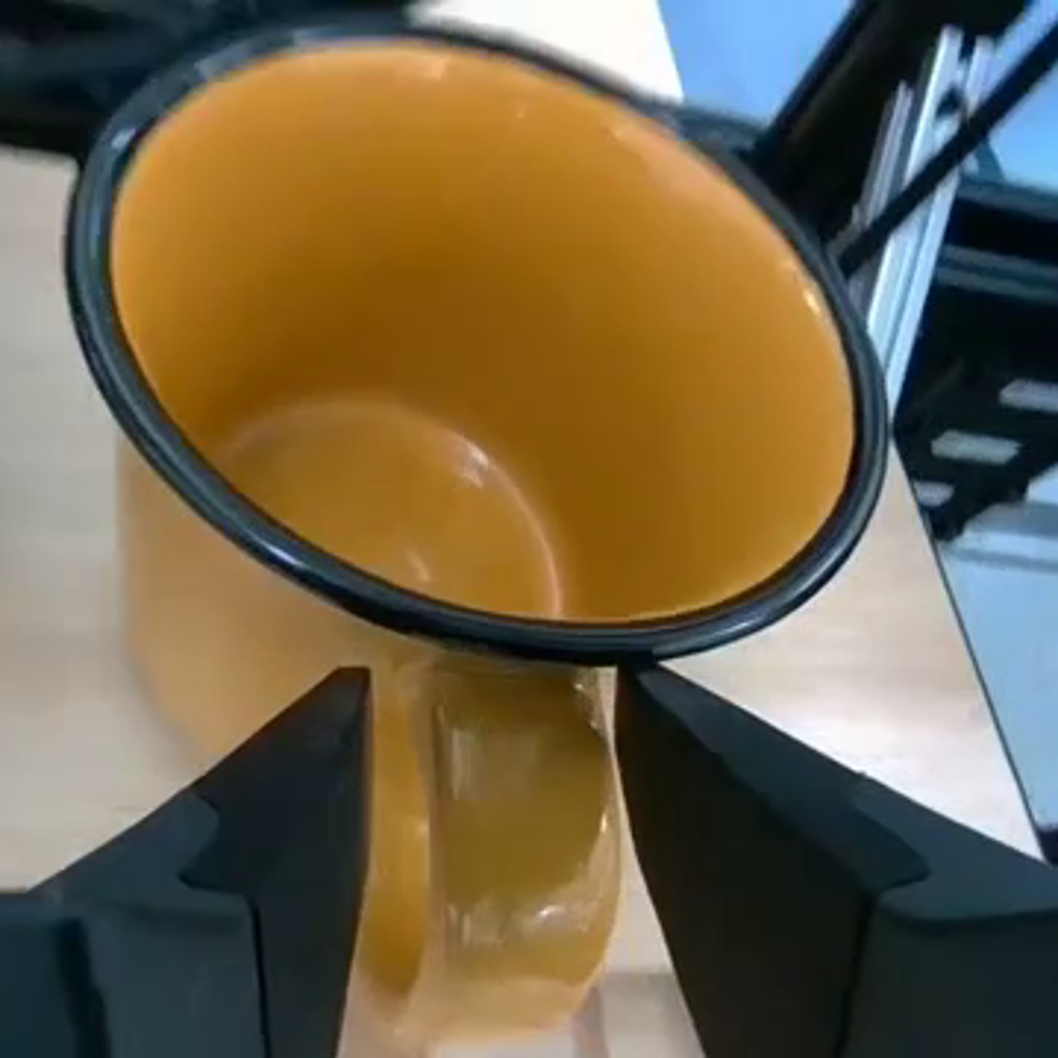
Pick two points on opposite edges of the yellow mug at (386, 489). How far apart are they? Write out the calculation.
Physical size ~ 7.1 cm
Endpoints: (74, 303), (661, 654)
Apparent size = sqrt((661 - 74)**2 + (654 - 303)**2) = 684 px
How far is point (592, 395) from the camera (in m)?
0.161
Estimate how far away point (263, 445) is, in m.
0.169
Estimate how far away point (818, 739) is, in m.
0.222
